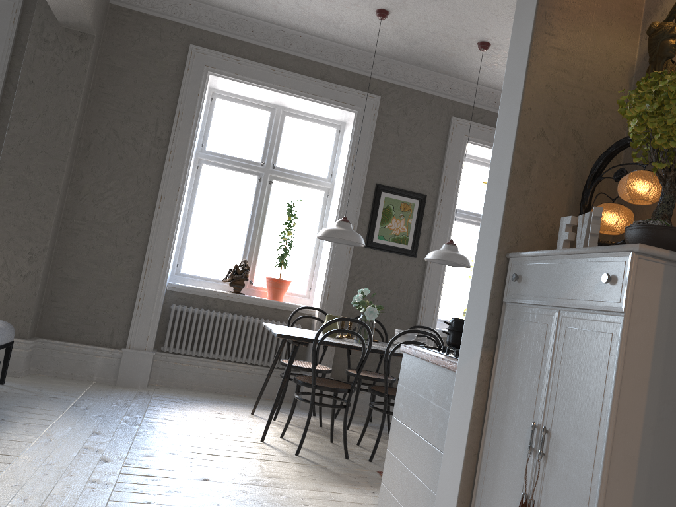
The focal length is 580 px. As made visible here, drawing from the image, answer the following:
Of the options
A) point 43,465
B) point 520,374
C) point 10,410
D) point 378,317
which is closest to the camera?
point 520,374

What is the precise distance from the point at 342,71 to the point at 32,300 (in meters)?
3.29

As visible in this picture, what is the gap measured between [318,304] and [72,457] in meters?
2.72

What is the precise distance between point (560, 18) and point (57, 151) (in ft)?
13.1

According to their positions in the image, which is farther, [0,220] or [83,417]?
[0,220]

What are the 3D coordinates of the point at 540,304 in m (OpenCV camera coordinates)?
(0.56, 0.16, 1.83)

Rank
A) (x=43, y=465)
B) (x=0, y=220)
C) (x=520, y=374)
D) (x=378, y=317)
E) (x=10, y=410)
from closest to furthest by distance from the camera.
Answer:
(x=520, y=374), (x=43, y=465), (x=10, y=410), (x=0, y=220), (x=378, y=317)

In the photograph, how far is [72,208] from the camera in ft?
15.8

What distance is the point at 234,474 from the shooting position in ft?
10.3

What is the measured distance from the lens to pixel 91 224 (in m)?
4.85

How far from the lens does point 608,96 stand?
2.24 meters

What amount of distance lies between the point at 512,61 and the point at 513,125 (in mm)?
302

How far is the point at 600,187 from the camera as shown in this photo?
2216 mm

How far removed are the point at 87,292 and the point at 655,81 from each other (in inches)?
177

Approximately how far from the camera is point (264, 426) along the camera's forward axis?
14.2 feet

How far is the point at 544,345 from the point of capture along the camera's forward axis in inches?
70.3

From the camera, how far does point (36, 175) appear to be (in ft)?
15.0

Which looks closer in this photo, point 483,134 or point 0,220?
point 0,220

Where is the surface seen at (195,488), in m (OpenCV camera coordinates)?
(-0.81, 1.14, 2.82)

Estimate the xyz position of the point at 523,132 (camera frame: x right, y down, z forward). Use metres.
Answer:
(0.58, -0.44, 2.14)

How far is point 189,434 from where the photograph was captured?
12.3 ft

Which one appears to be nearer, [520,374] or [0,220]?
[520,374]

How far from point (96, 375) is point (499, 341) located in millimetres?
3908
